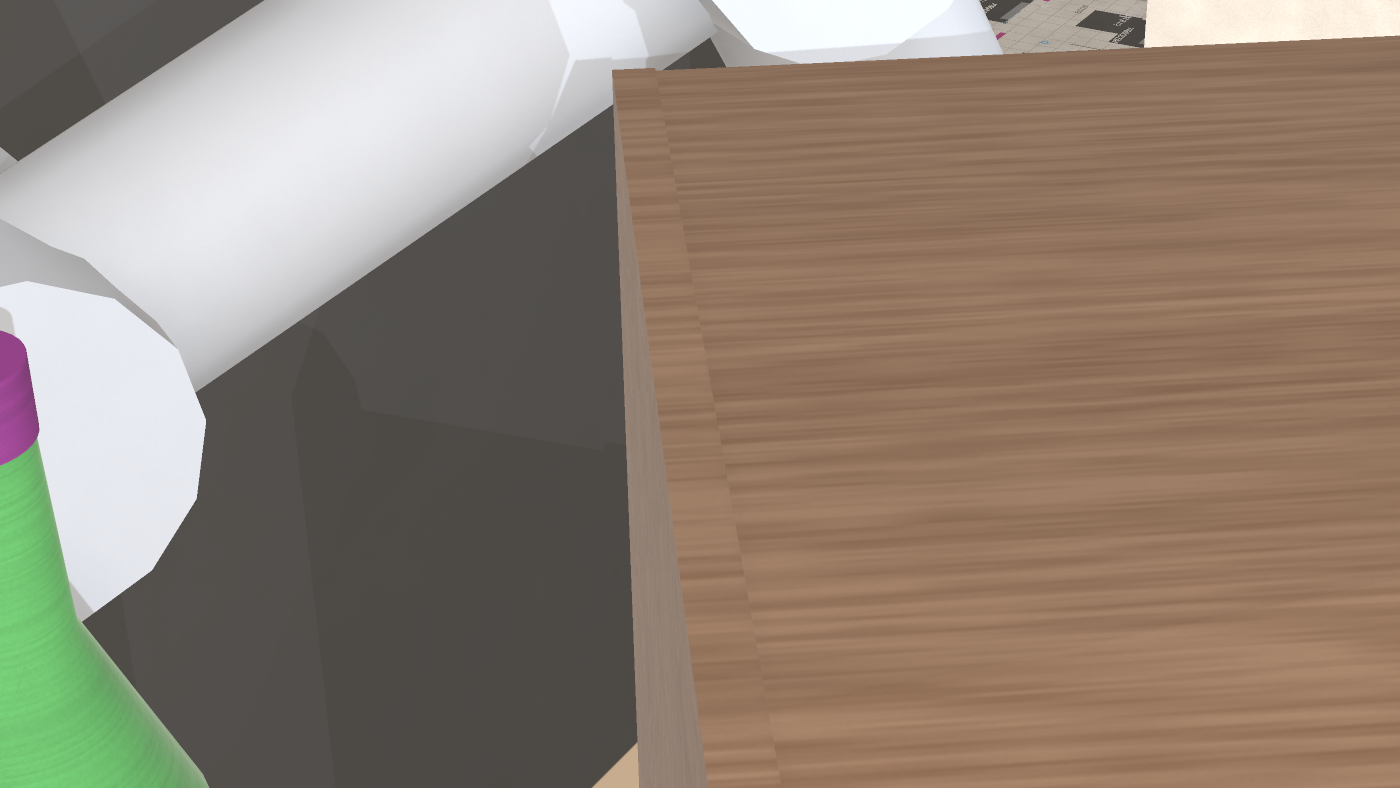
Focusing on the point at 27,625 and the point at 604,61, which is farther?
the point at 604,61

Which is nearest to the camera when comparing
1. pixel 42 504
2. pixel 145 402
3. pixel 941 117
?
pixel 42 504

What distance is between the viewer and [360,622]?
108.7 centimetres

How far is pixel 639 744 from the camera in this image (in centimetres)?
63.6

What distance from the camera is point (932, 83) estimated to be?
55.2cm

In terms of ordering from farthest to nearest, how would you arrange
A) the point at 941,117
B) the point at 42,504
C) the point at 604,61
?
1. the point at 604,61
2. the point at 941,117
3. the point at 42,504

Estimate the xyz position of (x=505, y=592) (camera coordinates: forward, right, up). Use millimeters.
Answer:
(1189, -93, -95)

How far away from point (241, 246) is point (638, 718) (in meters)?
0.157

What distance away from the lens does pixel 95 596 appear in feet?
1.929

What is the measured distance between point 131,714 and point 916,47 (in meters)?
0.278

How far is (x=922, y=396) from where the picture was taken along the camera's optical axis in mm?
427

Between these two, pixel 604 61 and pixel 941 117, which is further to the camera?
pixel 604 61

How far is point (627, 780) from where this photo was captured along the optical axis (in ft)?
2.781

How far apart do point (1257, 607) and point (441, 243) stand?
73.5 cm

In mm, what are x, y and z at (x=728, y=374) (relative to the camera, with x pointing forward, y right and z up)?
(436, 5, 3)

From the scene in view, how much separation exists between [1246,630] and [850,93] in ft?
0.705

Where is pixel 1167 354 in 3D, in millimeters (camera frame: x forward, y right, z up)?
(439, 83, 7)

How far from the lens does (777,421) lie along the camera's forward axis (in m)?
0.421

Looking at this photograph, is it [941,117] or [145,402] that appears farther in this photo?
[145,402]

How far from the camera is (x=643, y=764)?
24.10 inches

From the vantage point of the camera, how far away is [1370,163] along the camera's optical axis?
1.672 ft

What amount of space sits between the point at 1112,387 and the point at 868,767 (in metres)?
0.116
